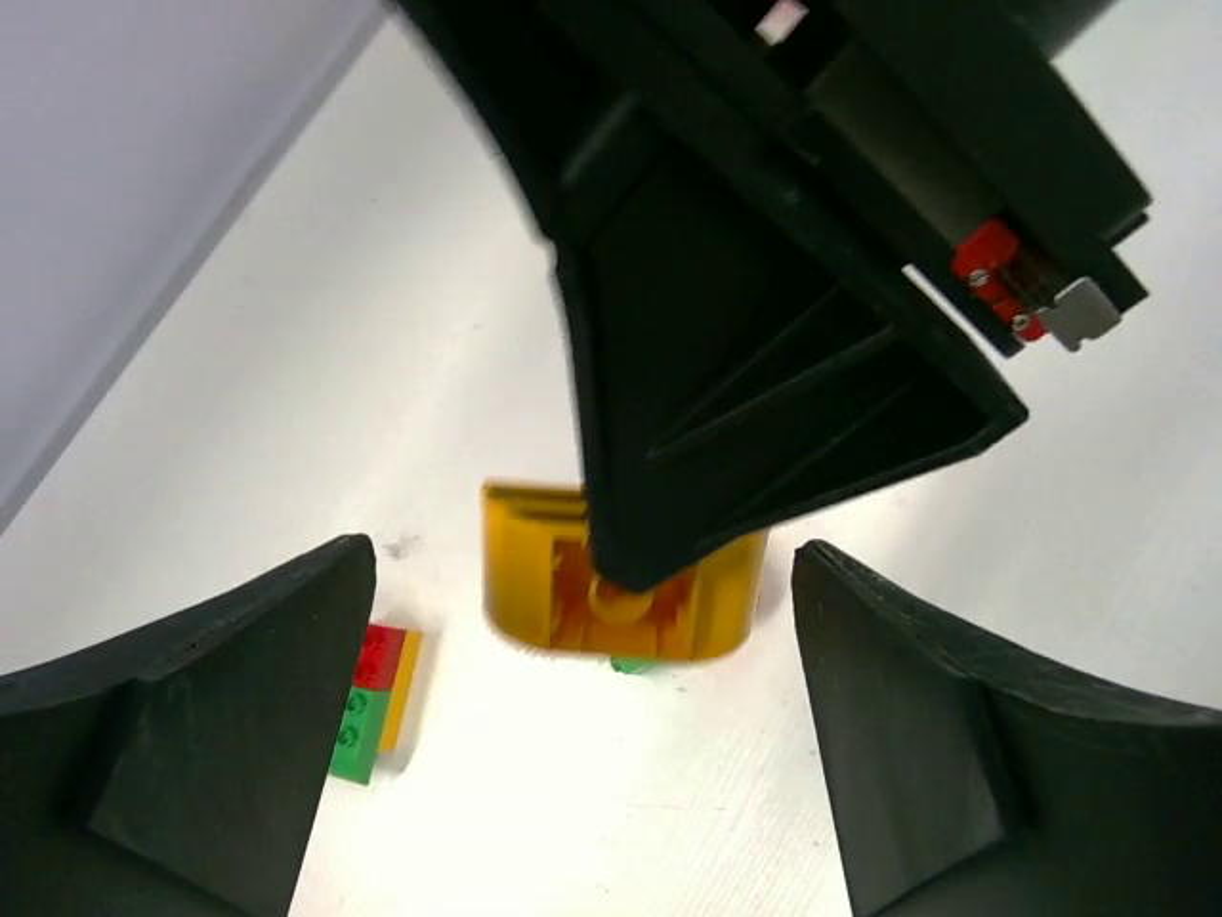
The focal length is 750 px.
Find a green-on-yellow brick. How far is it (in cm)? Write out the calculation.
Pixel: (363, 721)
Opposite edges: (348, 778), (369, 693)
Size in pixels = sqrt((369 - 348)^2 + (778 - 693)^2) = 88 px
Physical size: about 4.3 cm
Distance from the camera = focal length * physical size / size in pixels = 750 * 4.3 / 88 = 36.6 cm
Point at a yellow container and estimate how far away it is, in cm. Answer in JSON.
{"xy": [548, 600], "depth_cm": 14.8}
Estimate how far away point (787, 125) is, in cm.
7.4
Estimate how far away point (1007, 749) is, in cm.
7.0
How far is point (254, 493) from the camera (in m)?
0.460
